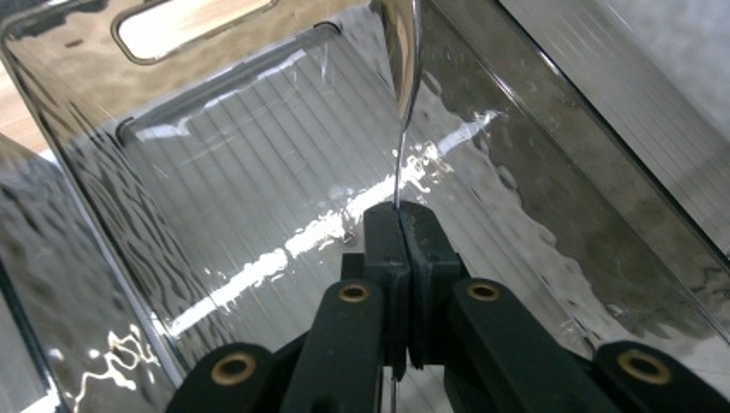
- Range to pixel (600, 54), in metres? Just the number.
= 0.259
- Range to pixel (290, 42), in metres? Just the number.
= 0.237
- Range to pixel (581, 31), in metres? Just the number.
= 0.263
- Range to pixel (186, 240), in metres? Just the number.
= 0.197
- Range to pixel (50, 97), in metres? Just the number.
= 0.148
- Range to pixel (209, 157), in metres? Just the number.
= 0.212
